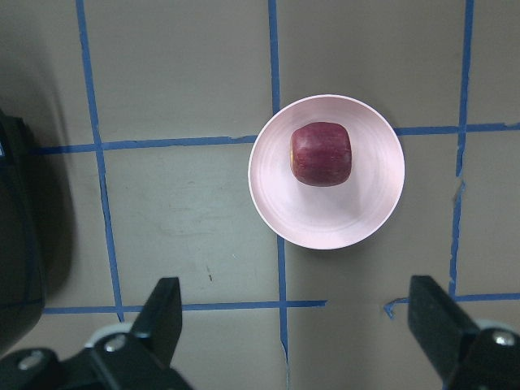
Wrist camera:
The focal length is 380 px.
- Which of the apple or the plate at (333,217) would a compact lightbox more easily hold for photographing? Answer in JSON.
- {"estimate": "the apple"}
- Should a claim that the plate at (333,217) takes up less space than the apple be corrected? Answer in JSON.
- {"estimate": "yes"}
